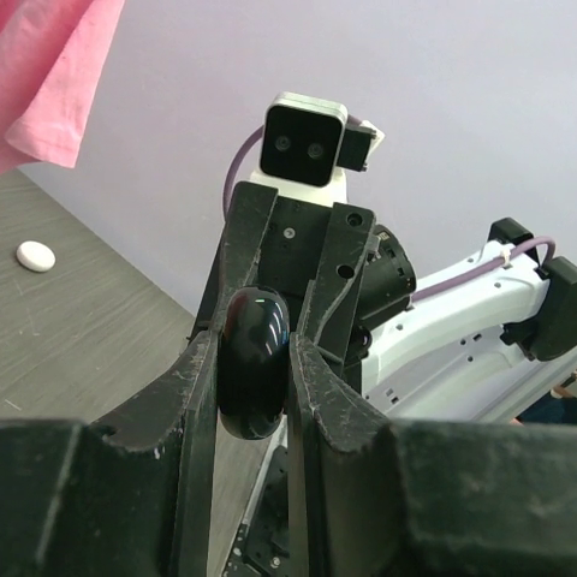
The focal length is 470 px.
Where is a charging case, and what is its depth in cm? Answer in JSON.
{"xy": [253, 361], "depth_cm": 13.1}
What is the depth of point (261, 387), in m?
0.132
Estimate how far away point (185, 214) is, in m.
0.811
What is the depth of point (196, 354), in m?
0.123
